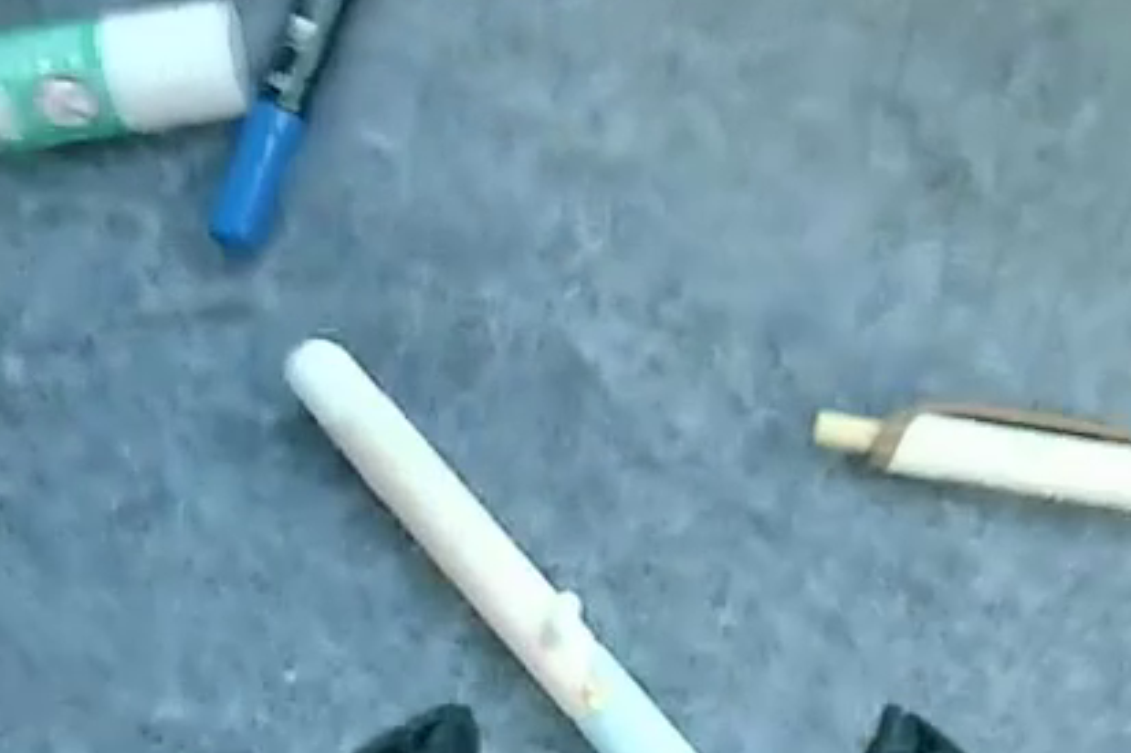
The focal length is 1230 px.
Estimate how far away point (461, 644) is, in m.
0.209
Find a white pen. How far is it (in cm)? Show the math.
Position in the image: (565, 655)
Edge pixels: (551, 700), (607, 652)
Size in pixels = sqrt((607 - 551)^2 + (700 - 652)^2) = 74 px
Real size ≈ 1.2 cm
Depth = focal length * real size / size in pixels = 1230 * 1.2 / 74 = 19.9 cm
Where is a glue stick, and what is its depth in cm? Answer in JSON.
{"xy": [4, 94], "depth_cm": 20.9}
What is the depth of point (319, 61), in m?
0.228
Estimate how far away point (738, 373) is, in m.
0.219
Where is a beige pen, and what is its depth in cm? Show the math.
Position in the image: (1126, 475)
Edge pixels: (1109, 509), (1122, 434)
Size in pixels = sqrt((1122 - 1109)^2 + (509 - 434)^2) = 76 px
Real size ≈ 1.4 cm
Depth = focal length * real size / size in pixels = 1230 * 1.4 / 76 = 22.7 cm
